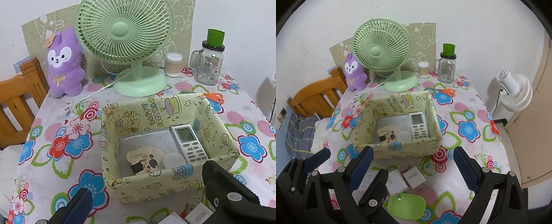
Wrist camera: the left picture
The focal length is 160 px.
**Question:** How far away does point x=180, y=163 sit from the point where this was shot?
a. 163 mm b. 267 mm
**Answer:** b

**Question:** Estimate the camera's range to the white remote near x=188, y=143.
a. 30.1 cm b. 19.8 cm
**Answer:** a

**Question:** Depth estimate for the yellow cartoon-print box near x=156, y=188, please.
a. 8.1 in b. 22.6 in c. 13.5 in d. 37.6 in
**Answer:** a

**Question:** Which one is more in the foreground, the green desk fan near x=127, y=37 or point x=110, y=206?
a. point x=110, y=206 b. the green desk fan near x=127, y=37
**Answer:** a

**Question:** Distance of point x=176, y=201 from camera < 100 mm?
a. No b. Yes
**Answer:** a

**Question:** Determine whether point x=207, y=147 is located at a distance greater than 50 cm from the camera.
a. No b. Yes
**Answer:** a

